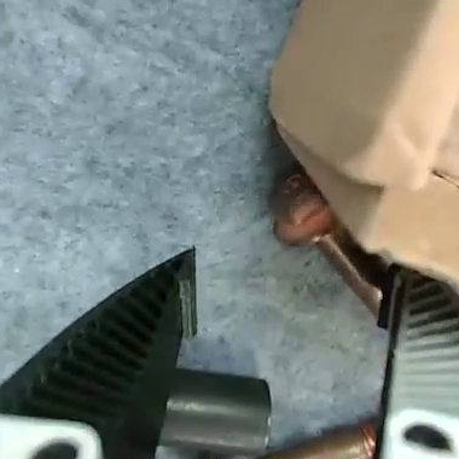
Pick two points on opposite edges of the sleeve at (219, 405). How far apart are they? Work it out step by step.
True span ≈ 1.8 cm
Edge pixels: (212, 452), (225, 373)
Span in pixels = √((225 - 212)² + (452 - 373)²) = 80 px
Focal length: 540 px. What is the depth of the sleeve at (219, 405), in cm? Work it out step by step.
Distance = focal length · true span / span in pixels = 540 · 1.8 / 80 = 12.2 cm
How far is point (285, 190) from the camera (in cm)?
12.6
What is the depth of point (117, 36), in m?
0.116
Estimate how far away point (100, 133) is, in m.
0.121
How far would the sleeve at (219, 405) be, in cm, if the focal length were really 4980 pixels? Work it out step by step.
Distance = focal length · true span / span in pixels = 4980 · 1.8 / 80 = 112.0 cm
